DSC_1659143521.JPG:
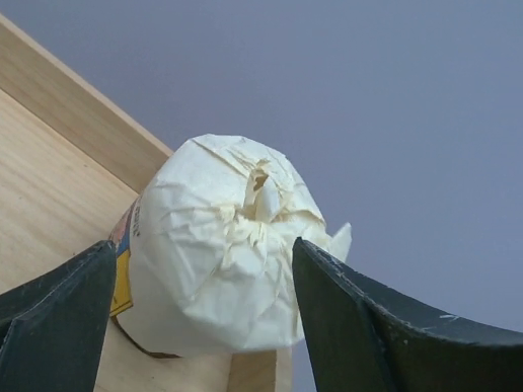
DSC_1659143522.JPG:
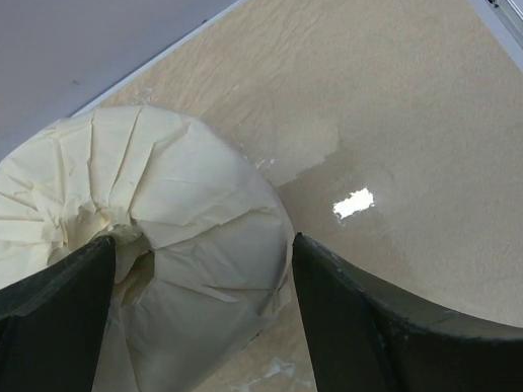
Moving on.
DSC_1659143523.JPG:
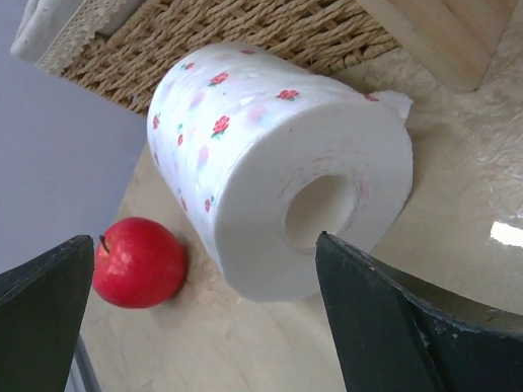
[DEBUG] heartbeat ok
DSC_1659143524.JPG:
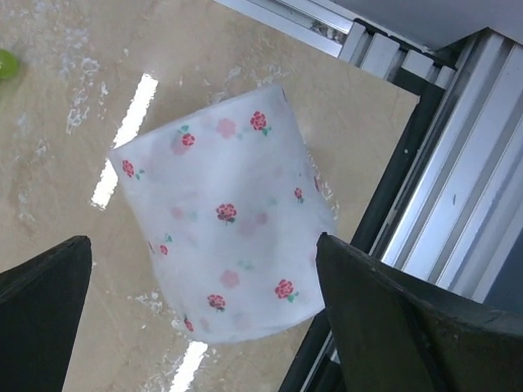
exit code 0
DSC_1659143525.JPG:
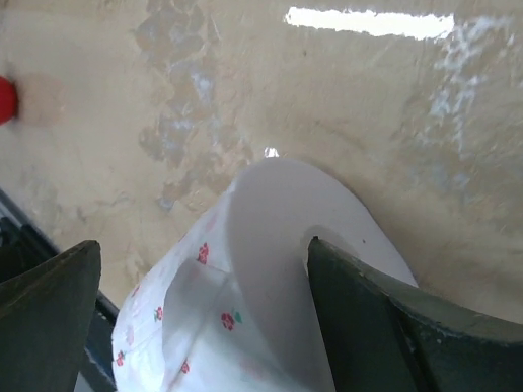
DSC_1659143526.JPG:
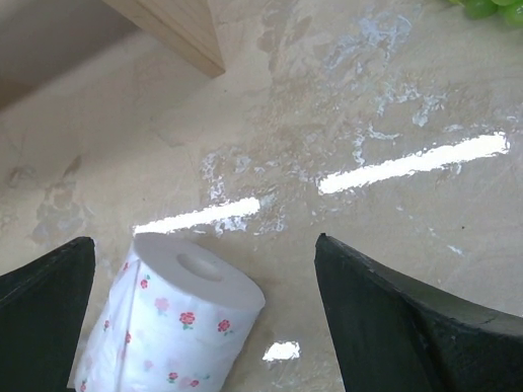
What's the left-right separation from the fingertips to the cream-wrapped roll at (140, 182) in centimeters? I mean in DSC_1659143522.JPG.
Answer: 2.0 left
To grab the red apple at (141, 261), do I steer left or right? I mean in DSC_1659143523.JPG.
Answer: left
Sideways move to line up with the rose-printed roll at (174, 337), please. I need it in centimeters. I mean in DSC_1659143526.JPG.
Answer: 1.9 left
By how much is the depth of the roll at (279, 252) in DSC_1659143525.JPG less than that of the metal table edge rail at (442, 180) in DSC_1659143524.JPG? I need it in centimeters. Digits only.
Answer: 14.6
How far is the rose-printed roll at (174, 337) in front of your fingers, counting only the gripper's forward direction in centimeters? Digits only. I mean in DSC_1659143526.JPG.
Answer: 0.9
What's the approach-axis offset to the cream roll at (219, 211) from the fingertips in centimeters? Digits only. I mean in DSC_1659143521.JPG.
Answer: 4.8
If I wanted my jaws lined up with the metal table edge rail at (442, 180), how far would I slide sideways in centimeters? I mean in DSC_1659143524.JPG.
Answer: 17.8 right
